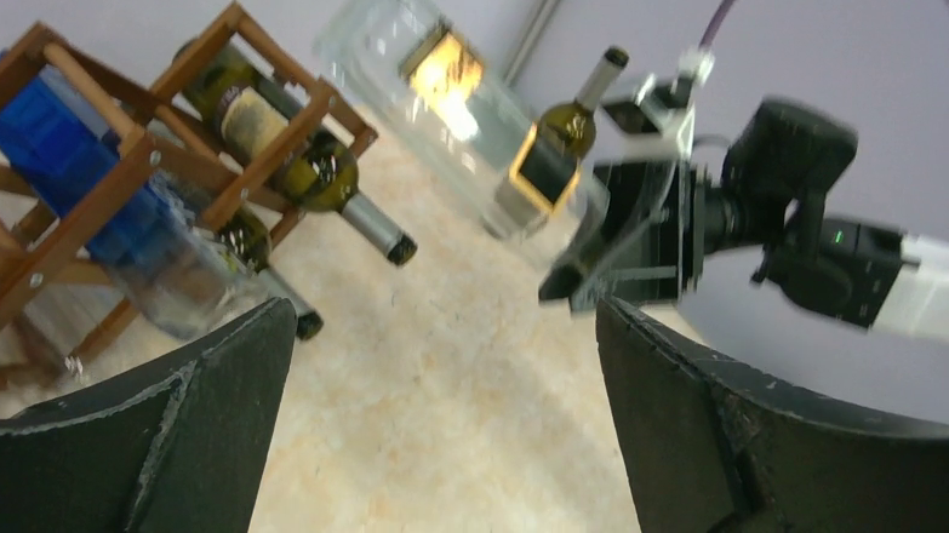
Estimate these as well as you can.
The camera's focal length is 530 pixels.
Which of the image's two halves, right or left, should you print if you want the wine rack at pixel (x=22, y=265) in the print?
Left
If the wine rack at pixel (x=22, y=265) slid sideways at a constant speed, which way, right or left, would get it out of the photo sooner?
Left
